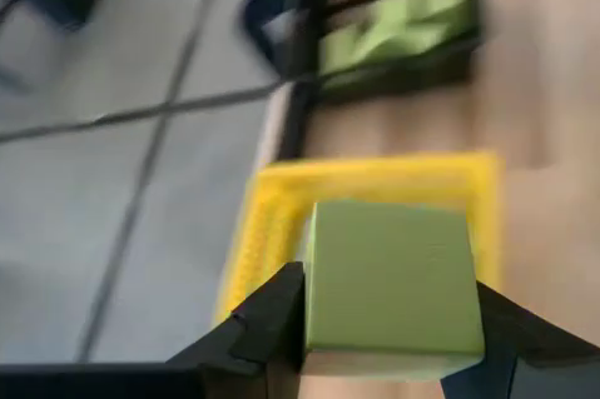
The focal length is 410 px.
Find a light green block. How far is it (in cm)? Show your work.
Pixel: (393, 315)
Edges: (305, 289), (476, 291)
Span in pixels = sqrt((476 - 305)^2 + (291 - 289)^2) = 171 px
Actual span: about 3.2 cm
Depth = focal length * actual span / span in pixels = 410 * 3.2 / 171 = 7.7 cm
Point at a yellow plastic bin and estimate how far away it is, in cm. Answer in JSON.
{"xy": [444, 180], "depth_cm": 24.1}
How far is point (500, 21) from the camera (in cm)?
31.4
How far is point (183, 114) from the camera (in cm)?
188.7
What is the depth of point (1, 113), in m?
2.739
